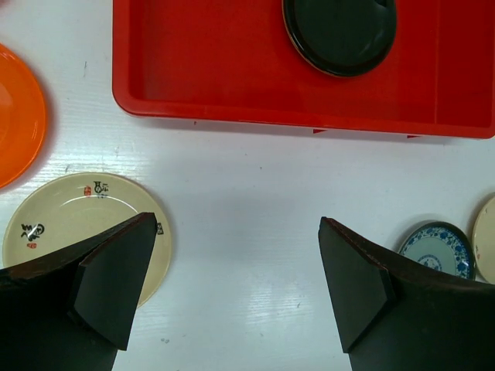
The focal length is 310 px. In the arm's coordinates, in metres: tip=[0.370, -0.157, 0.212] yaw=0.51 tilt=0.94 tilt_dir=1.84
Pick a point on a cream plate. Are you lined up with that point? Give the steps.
Cream plate: at (76, 206)
Where the gripper would land, going straight down: (187, 205)
Offset right in the picture ~ -0.110 m
Offset up in the picture ~ -0.002 m
Picture right, in the arm's axes = (cos(yaw), sin(yaw)) = (cos(0.51), sin(0.51)) = (0.873, 0.488)
Picture up, in the arm's axes = (-sin(yaw), cos(yaw)) = (-0.488, 0.873)
Move = offset right * picture right + offset up * picture up = -0.110 * (0.873, 0.488) + (-0.002) * (-0.488, 0.873) = (-0.095, -0.055) m
New position = tip + move = (0.370, -0.157) + (-0.095, -0.055) = (0.275, -0.212) m
Length of the move = sqrt((-0.095)**2 + (-0.055)**2) = 0.110 m
Lined up (within 0.02 m)? 0.110 >= 0.02, so no
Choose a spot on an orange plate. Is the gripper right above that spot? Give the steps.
Orange plate: at (23, 110)
Where the gripper would land, going straight down: (187, 205)
Offset right in the picture ~ -0.154 m
Offset up in the picture ~ 0.090 m
Picture right, in the arm's axes = (cos(yaw), sin(yaw)) = (cos(0.51), sin(0.51)) = (0.873, 0.488)
Picture up, in the arm's axes = (-sin(yaw), cos(yaw)) = (-0.488, 0.873)
Move = offset right * picture right + offset up * picture up = -0.154 * (0.873, 0.488) + 0.090 * (-0.488, 0.873) = (-0.178, 0.003) m
New position = tip + move = (0.370, -0.157) + (-0.178, 0.003) = (0.192, -0.154) m
Length of the move = sqrt((-0.178)**2 + 0.003**2) = 0.178 m
Lined up (within 0.02 m)? 0.178 >= 0.02, so no
